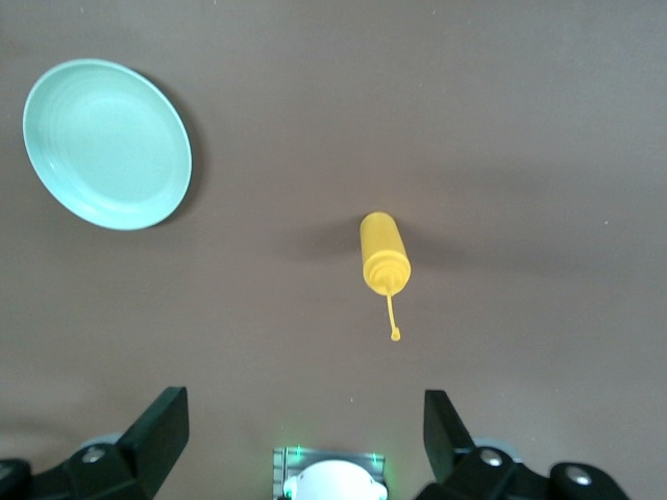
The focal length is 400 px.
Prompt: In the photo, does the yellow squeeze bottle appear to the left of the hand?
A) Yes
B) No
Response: B

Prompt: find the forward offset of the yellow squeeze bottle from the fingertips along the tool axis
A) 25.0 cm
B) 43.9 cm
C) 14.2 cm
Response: A

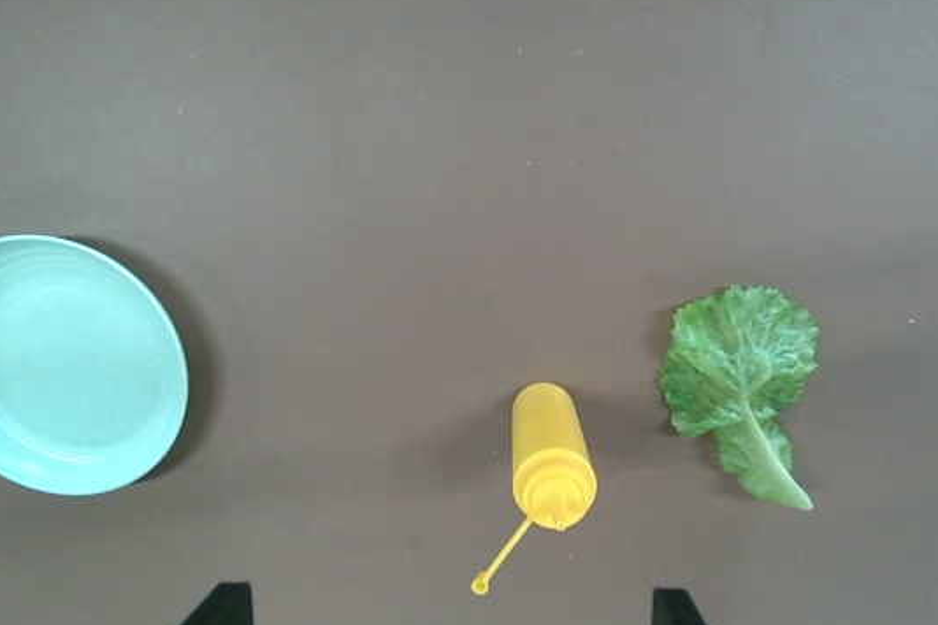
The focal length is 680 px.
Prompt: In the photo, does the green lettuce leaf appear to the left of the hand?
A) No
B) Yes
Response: A

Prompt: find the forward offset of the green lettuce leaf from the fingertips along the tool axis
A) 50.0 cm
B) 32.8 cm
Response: B

